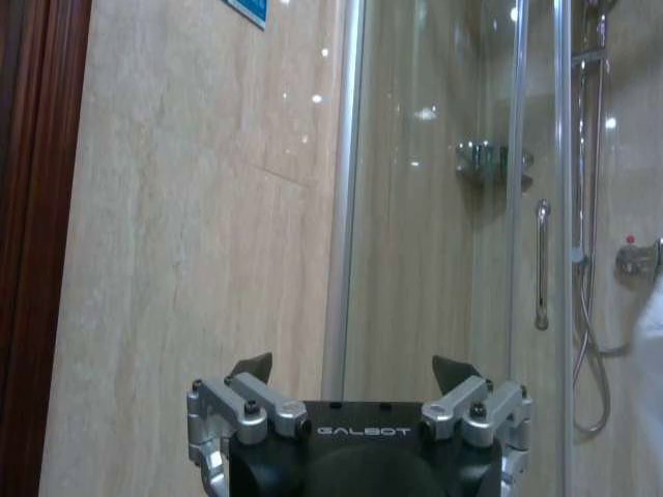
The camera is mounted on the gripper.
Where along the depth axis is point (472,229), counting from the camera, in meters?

0.614 m

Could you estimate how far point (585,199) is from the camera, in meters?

1.141 m

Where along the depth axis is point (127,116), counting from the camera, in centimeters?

49.4 cm

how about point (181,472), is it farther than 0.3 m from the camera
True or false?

true

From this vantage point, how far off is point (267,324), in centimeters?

65.8 cm

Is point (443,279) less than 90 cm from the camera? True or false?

true

